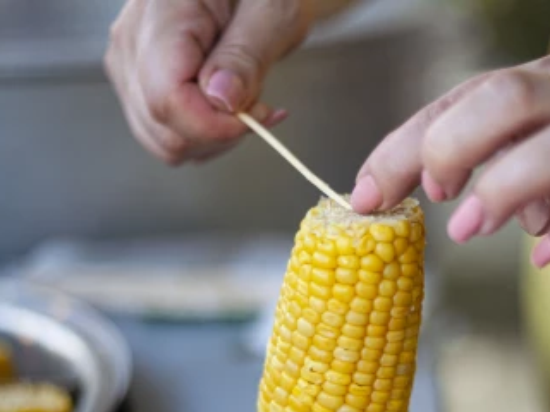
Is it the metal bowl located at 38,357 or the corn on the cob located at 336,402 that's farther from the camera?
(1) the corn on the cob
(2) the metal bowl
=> 2
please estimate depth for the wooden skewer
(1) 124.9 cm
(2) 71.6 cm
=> 2
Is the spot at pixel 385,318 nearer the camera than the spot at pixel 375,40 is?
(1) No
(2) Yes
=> 2
